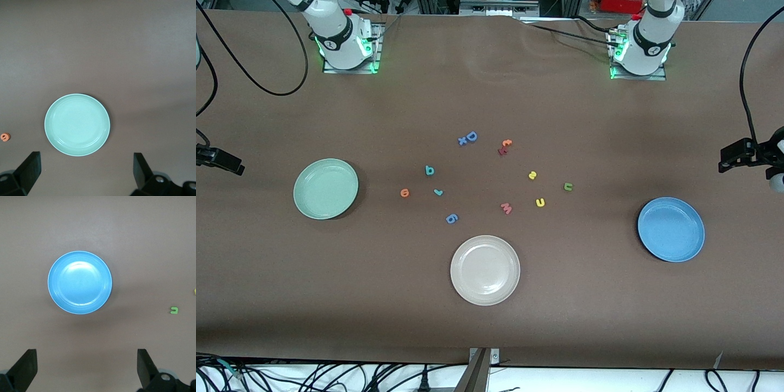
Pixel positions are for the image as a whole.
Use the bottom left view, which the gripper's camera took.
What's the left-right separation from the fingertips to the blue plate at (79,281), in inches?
Something like 2.0 inches left.
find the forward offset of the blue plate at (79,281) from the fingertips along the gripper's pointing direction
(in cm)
38.6 centimeters.
